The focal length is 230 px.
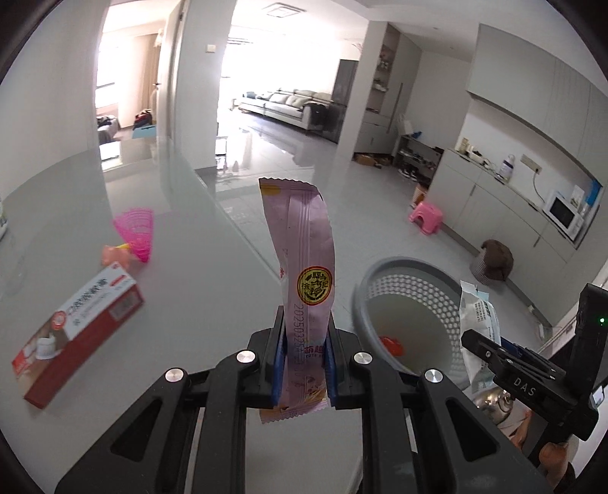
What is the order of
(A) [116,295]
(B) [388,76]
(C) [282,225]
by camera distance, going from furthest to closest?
(B) [388,76] > (A) [116,295] > (C) [282,225]

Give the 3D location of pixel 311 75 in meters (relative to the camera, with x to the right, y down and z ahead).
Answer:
(0.155, -3.896, 4.001)

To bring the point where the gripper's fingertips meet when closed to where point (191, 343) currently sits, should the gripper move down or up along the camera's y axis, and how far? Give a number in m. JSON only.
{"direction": "down", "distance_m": 0.057}

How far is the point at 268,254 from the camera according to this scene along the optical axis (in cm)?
146.2

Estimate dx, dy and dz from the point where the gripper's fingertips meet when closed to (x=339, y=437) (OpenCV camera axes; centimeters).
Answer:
(3.2, 13.2, 3.3)

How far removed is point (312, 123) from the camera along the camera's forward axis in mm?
3994

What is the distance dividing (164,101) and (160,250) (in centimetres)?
244.5

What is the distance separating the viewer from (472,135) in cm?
175.8

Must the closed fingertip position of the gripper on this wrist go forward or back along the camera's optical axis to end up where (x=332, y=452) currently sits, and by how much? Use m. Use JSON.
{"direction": "forward", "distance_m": 0.020}

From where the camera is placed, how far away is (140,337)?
0.633ft

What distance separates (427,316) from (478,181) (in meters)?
2.04

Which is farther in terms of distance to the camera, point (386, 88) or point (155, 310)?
point (386, 88)

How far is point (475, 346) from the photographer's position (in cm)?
15.4

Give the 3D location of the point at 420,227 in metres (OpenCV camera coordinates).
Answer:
(1.178, -0.272, 2.143)

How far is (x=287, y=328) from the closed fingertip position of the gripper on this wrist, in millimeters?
45

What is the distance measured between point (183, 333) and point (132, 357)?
2.61 inches

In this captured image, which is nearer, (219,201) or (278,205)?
(278,205)

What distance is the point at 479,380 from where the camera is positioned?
146 millimetres

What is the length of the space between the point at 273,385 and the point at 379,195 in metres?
2.70

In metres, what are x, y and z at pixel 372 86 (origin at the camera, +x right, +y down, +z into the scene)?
(1.005, -2.453, 2.663)

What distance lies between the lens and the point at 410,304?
46.4 centimetres

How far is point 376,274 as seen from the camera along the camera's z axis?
39.5 centimetres

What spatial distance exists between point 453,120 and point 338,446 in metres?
4.12

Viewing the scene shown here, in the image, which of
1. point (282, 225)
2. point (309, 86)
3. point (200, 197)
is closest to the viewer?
point (282, 225)

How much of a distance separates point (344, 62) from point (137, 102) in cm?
455.7

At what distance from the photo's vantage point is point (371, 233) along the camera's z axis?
1.87 m

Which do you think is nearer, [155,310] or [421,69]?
[155,310]
